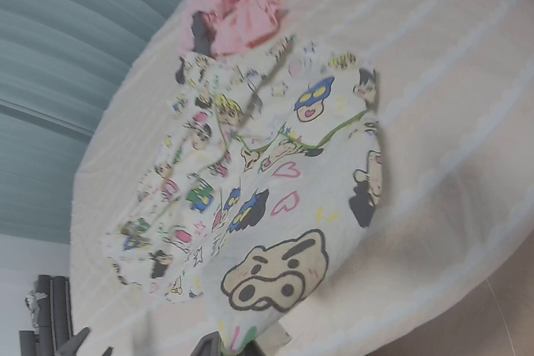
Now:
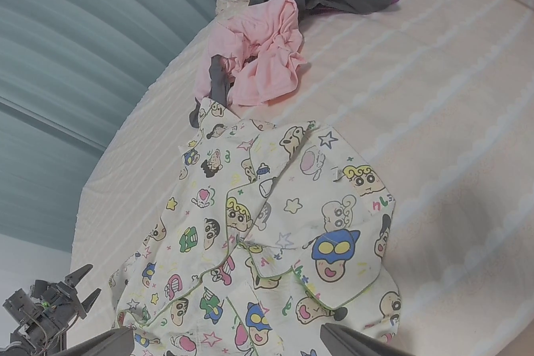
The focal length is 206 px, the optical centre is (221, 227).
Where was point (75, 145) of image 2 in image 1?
[64, 133]
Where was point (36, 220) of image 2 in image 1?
[33, 214]
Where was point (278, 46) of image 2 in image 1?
out of view
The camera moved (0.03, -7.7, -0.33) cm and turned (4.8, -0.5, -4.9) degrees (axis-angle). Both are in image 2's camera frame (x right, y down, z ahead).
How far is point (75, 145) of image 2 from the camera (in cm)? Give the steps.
Same point in image 1: (64, 133)
Lens distortion: too large to triangulate
Depth by eye ≈ 136.6 cm
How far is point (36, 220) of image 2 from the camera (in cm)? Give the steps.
Same point in image 1: (33, 214)
Lens distortion: too large to triangulate
Depth by eye ≈ 173.9 cm
